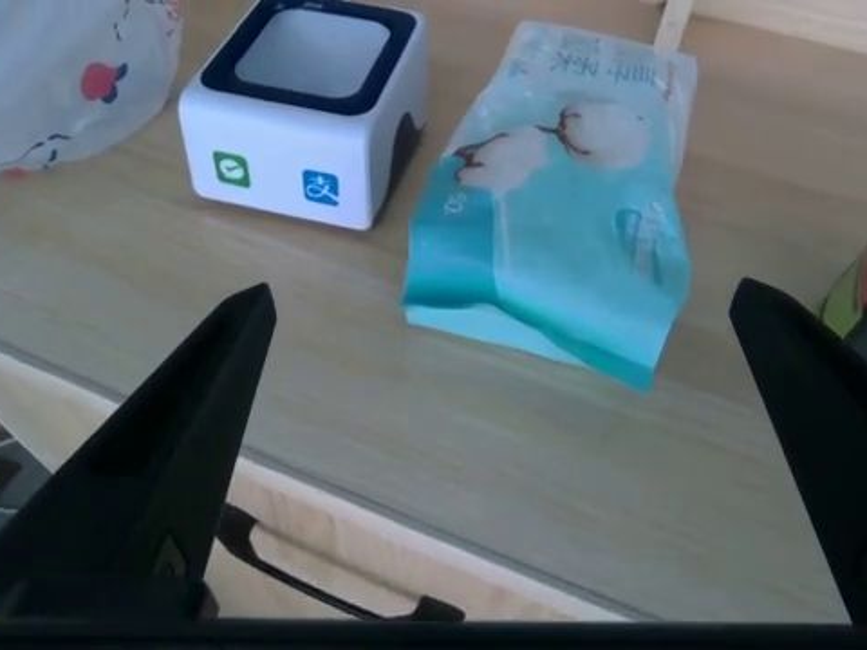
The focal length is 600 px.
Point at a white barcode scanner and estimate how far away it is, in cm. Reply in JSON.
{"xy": [307, 109], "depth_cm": 27.0}
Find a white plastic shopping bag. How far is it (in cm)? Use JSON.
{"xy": [15, 82], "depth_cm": 27.3}
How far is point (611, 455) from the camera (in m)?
0.234
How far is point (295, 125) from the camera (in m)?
0.266
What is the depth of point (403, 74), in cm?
29.5
